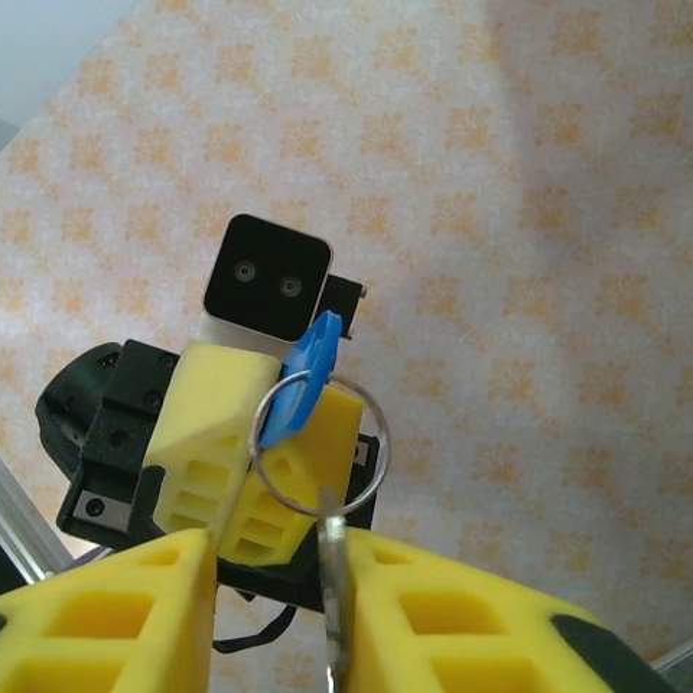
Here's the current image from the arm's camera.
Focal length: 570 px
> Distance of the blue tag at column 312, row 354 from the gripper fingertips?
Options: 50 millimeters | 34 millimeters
34 millimeters
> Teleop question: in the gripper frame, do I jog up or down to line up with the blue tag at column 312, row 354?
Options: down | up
up
